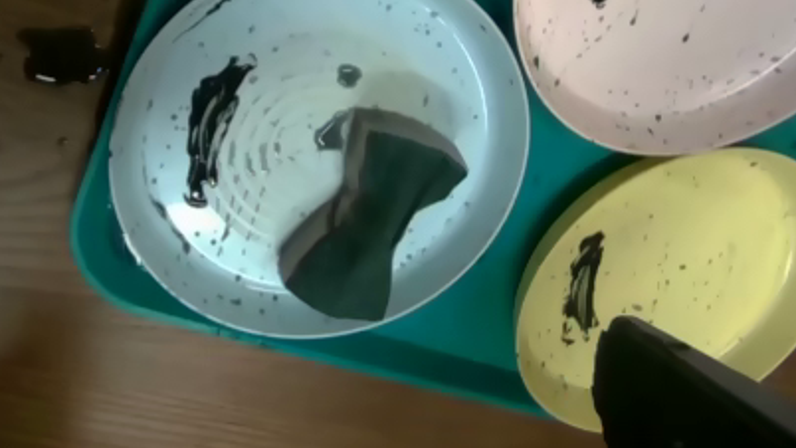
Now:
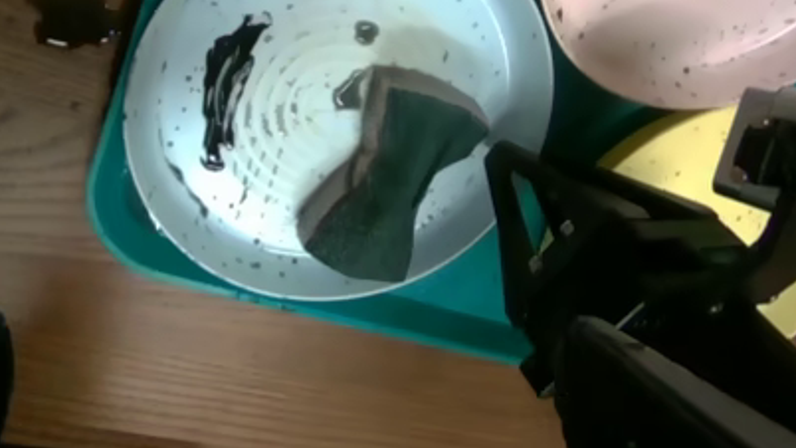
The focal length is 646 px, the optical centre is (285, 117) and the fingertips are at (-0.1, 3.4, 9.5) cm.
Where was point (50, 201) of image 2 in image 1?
[32, 235]
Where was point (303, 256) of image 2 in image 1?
[284, 294]
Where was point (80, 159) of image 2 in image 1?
[64, 194]
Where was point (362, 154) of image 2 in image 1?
[344, 194]
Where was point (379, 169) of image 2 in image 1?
[360, 209]
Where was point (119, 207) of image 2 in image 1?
[102, 242]
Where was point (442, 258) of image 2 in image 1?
[421, 298]
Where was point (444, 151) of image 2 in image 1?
[423, 192]
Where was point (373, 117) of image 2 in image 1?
[354, 158]
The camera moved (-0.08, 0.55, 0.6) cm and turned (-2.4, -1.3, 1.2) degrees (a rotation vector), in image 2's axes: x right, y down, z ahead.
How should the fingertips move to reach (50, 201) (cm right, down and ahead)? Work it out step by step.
Same point in image 1: (32, 235)
Lens distortion: small
Without the rotation = (32, 235) rotated by (2.4, 1.3, -1.2) degrees = (53, 211)
Disparity in y = 211 - 201 = 10 px
Pixels from centre = 211 - 117 = 94 px
Depth = (focal length × move down - pixels from centre × move ahead) / disparity = (646 × 0.55 - 94 × 0.6) / 10 = (355.3 - 56.4) / 10 = 298.9 / 10 = 29.9 cm
Right of the camera = (x - centre x) × depth / focal length = (50 - 285) × 29.9 / 646 = -10.9 cm
Down from the camera = (y - centre y) × depth / focal length = (201 - 117) × 29.9 / 646 = 3.9 cm
Offset = (right, down, depth) - fingertips = (-10.9, 3.9, 29.9) - (-0.1, 3.4, 9.5) = (-10.8, 0.5, 20.4) cm
Between the fingers? no
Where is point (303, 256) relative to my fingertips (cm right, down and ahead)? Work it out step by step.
Same point in image 1: (284, 294)
Lens distortion: small
Without the rotation = (284, 294) rotated by (2.4, 1.3, -1.2) degrees = (302, 265)
Disparity in y = 265 - 256 = 9 px, too small to triangulate
Depth ≈ 32.0 cm
Right of the camera = (x - centre x) × depth / focal length = (303 - 285) × 32.0 / 646 = 0.9 cm
Down from the camera = (y - centre y) × depth / focal length = (256 - 117) × 32.0 / 646 = 6.9 cm
Offset = (right, down, depth) - fingertips = (0.9, 6.9, 32.0) - (-0.1, 3.4, 9.5) = (1.0, 3.5, 22.5) cm
Between the fingers? no
